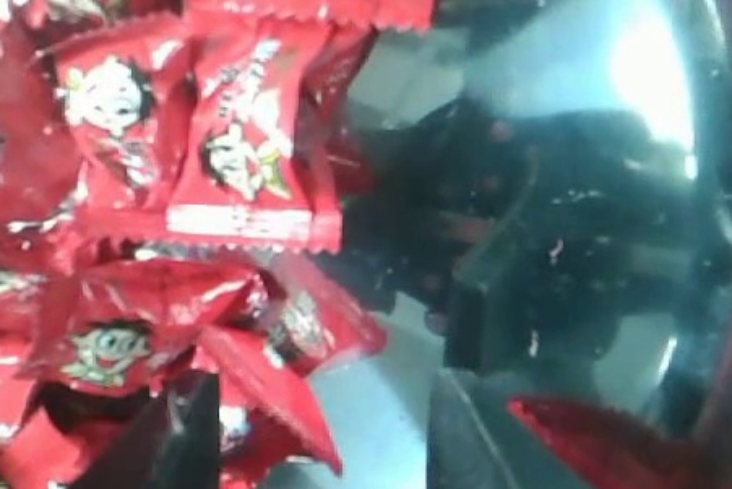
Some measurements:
- From where this photo was taken, how far away is the red candy @ (270, 403), in centimeters?
- 13.0 cm
